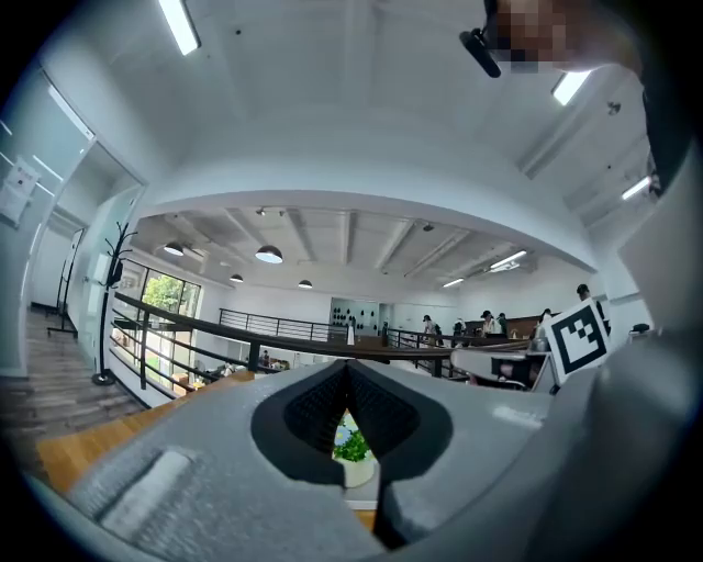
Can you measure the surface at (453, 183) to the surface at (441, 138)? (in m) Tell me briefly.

0.97 metres

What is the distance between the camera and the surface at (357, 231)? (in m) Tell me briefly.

Close to 5.01 metres.

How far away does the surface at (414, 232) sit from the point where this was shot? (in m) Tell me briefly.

Roughly 4.47 metres.

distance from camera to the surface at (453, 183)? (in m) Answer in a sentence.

It's 1.45 metres away.

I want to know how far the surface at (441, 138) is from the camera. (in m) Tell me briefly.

1.70 metres or so.

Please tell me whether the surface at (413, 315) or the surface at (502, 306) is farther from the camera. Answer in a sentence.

It's the surface at (413, 315).

